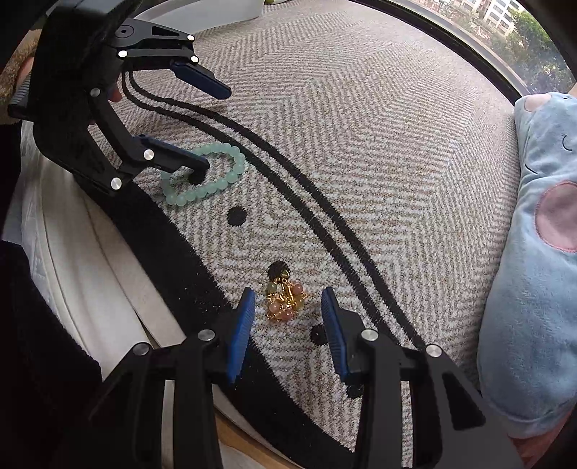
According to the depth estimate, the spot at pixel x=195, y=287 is 5.3 in from the camera.
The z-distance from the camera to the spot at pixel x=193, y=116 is 6.7 in.
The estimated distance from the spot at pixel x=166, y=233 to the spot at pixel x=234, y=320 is 3.6 in.
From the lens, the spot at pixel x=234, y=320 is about 3.6 in away.
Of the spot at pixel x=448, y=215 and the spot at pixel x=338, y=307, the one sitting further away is the spot at pixel x=448, y=215.
